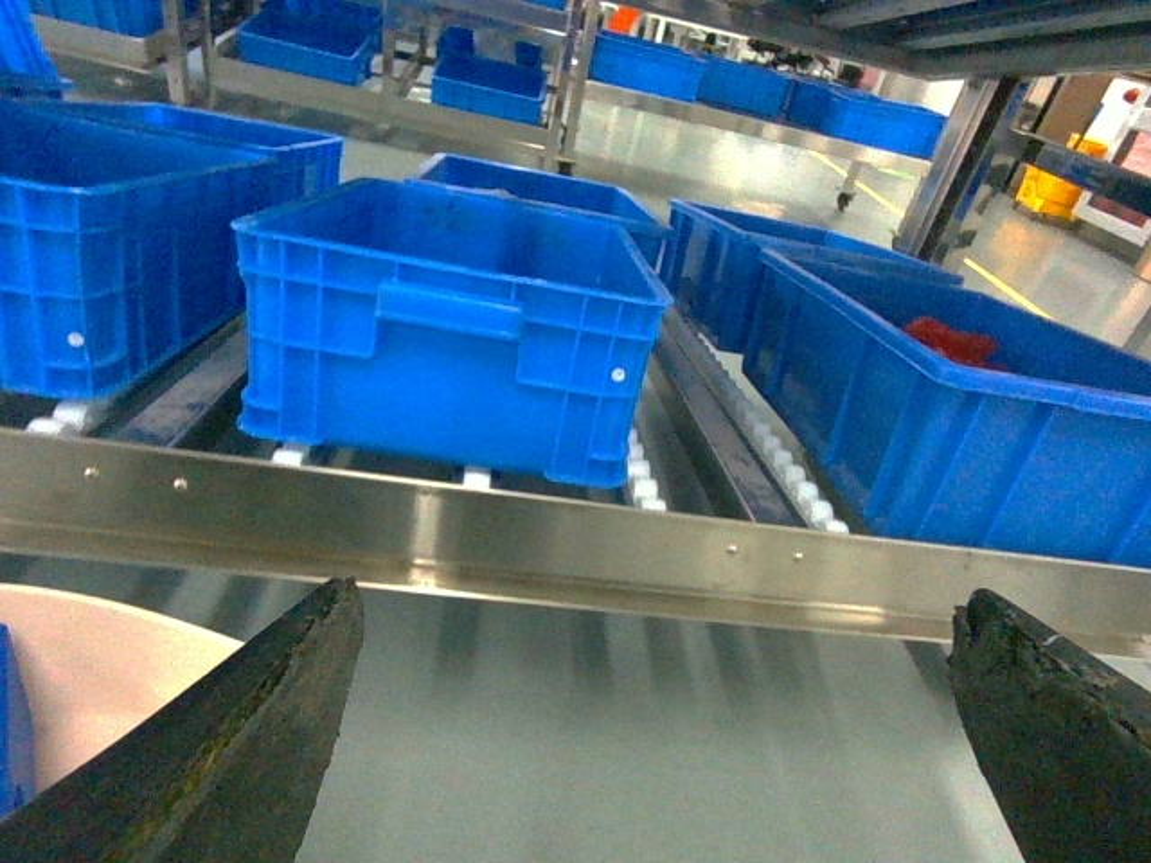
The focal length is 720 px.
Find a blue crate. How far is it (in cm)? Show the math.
Location: (470, 328)
Endpoints: (249, 296), (648, 354)
Span in the image = √((648 - 249)² + (354 - 296)²) = 403 px
True span ≈ 29.5 cm
Distance from the camera = focal length × true span / span in the image = 720 × 29.5 / 403 = 52.7 cm
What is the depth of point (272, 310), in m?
0.52
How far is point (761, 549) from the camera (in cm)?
57.7
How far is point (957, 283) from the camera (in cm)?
103.3
